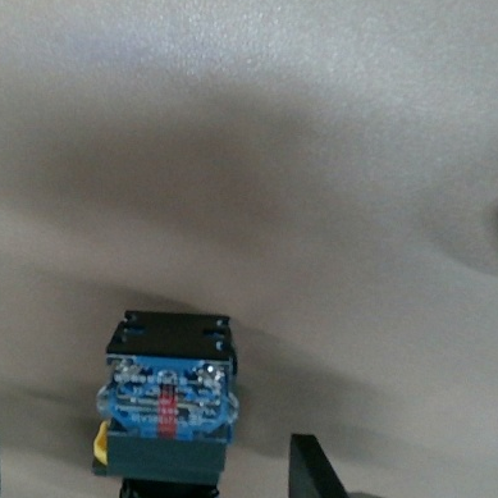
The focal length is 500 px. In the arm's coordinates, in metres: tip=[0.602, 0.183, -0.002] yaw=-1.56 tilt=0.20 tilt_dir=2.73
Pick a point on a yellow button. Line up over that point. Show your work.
Yellow button: pixel (167, 466)
Where the gripper would land: (148, 444)
Offset right in the picture ≈ 0.009 m
Offset up in the picture ≈ 0.013 m, after correcting for the viewing angle (in raw pixels, the point is below the landing spot)
Picture right, in the arm's axes = (cos(yaw), sin(yaw)) = (cos(-1.56), sin(-1.56)) = (0.011, -1.000)
Picture up, in the arm's axes = (-sin(yaw), cos(yaw)) = (1.000, 0.011)
Move = offset right · picture right + offset up · picture up = 0.009 · (0.011, -1.000) + 0.013 · (1.000, 0.011) = (0.013, -0.009) m
Target = tip + move = (0.602, 0.183) + (0.013, -0.009) = (0.615, 0.174) m
Length of the move = √(0.013² + (-0.009)²) = 0.016 m
Lined up already (within 0.02 m)? 0.016 < 0.02, so yes
